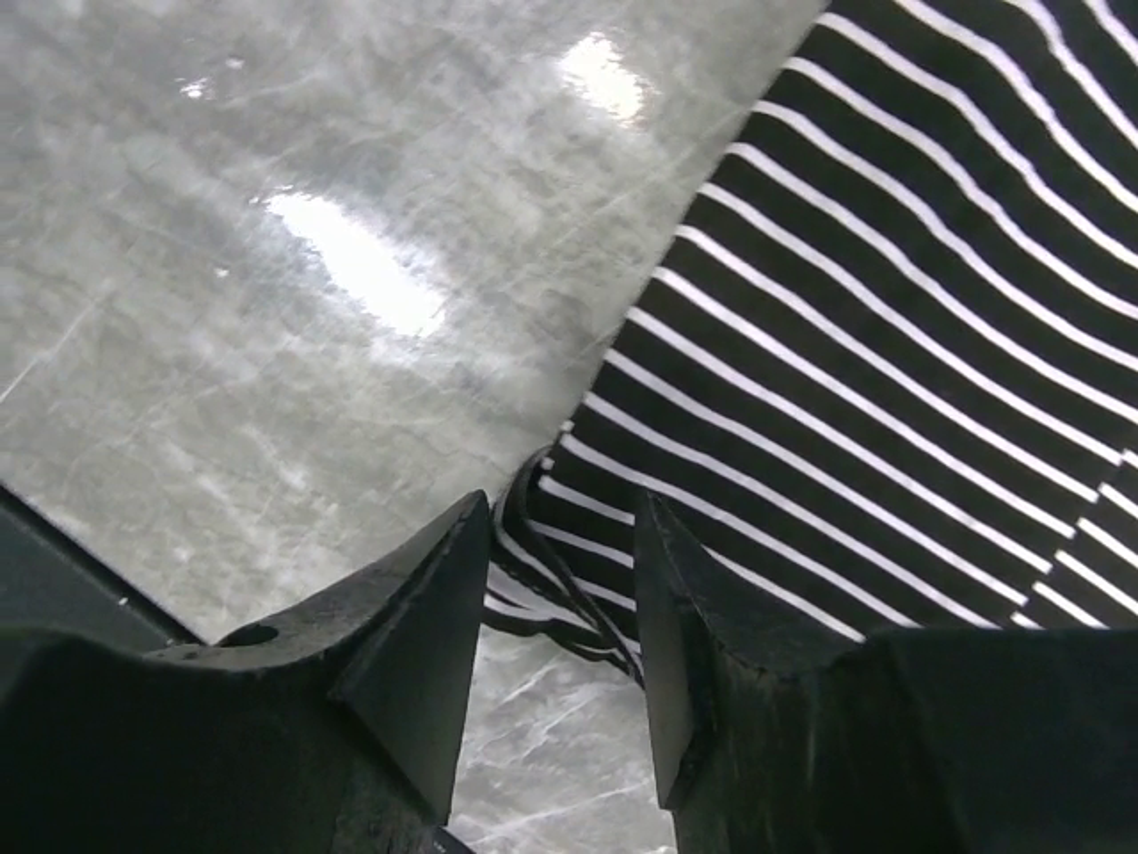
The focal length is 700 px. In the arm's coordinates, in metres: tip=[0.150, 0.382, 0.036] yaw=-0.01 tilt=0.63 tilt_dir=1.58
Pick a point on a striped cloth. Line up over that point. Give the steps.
Striped cloth: at (866, 374)
Going straight down, the gripper lands at: (562, 486)
Offset right in the picture ≈ 0.070 m
Offset up in the picture ≈ 0.026 m
Picture right, in the arm's axes = (cos(yaw), sin(yaw)) = (cos(-0.01), sin(-0.01)) = (1.000, -0.010)
Picture up, in the arm's axes = (-sin(yaw), cos(yaw)) = (0.010, 1.000)
Move = offset right × picture right + offset up × picture up = 0.070 × (1.000, -0.010) + 0.026 × (0.010, 1.000) = (0.070, 0.025) m
Goal = tip + move = (0.150, 0.382) + (0.070, 0.025) = (0.220, 0.407) m
Distance to move = √(0.070² + 0.025²) = 0.074 m
Lined up before the move (within 0.02 m)? 0.074 ≥ 0.02, so no
